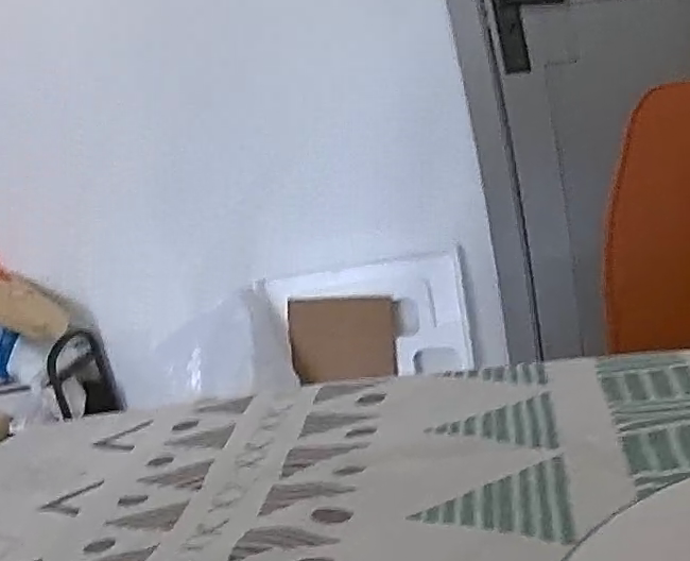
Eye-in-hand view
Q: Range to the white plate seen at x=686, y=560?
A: That's 23.3 cm.
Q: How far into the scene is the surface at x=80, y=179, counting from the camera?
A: Approximately 186.1 cm.
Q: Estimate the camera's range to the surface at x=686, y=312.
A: 62.1 cm or so.
